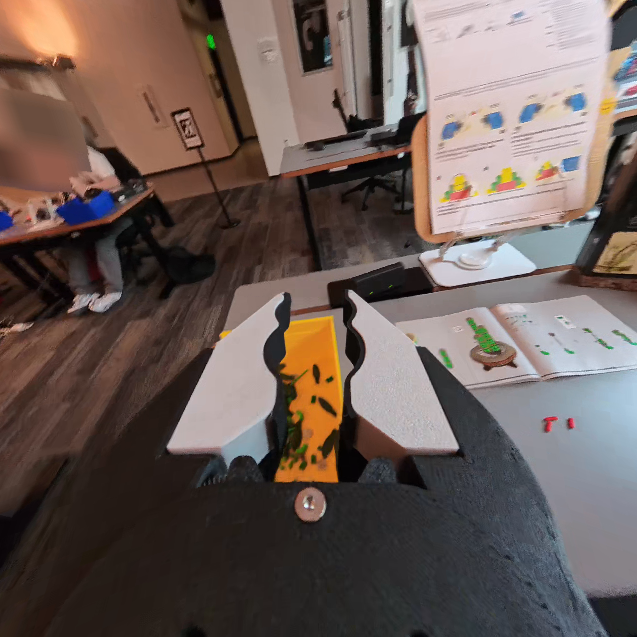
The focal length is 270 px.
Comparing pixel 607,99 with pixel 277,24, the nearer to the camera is pixel 607,99.
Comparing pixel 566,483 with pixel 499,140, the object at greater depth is pixel 499,140.
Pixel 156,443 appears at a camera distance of six centimetres.
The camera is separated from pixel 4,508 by one hundred seventeen centimetres.
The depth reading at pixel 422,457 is six centimetres.
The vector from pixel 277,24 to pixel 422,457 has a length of four hundred seventy-seven centimetres.
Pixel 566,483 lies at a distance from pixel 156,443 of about forty-seven centimetres.
